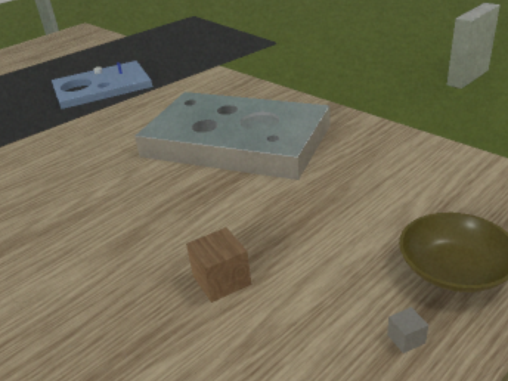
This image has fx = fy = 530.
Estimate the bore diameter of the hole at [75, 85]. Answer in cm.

4.7

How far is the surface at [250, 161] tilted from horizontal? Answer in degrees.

90

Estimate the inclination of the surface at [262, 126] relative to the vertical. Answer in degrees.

84

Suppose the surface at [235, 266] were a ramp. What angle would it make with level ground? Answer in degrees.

89

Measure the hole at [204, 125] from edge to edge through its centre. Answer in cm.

3.1

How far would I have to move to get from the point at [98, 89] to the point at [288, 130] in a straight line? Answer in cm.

33.7

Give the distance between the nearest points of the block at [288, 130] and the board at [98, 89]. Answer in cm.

11.2

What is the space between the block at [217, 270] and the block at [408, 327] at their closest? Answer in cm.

11.7

